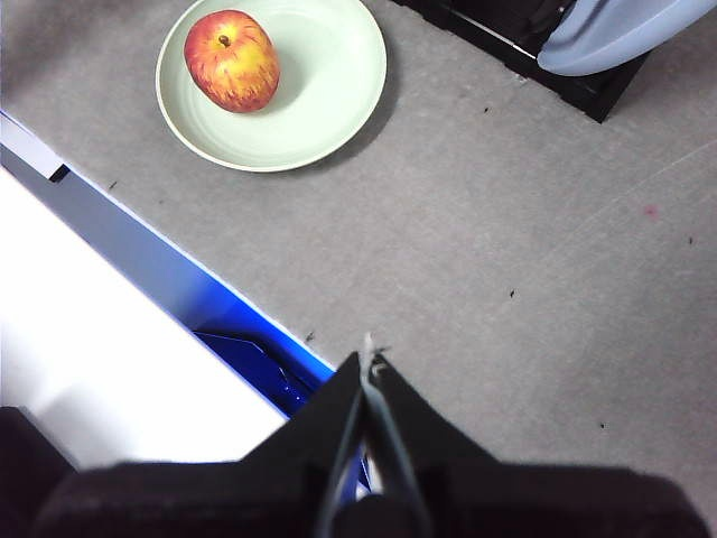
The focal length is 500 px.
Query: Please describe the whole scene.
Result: The camera looks down on a grey, speckled surface where a red and yellow apple sits on a pale green plate. A black rack or tray with a light blue curved object is at the top right, and a white panel and something bright blue are at the lower left. The dark gripper reaches in from the bottom edge.
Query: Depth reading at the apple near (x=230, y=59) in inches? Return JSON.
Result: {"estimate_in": 15}
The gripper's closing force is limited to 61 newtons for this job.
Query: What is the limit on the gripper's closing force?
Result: 61 newtons
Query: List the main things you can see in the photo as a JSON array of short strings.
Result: ["apple", "pale green plate", "grey surface", "black rack or tray", "light blue curved object", "white panel", "blue object", "black gripper"]
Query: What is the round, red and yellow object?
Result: It is an apple.
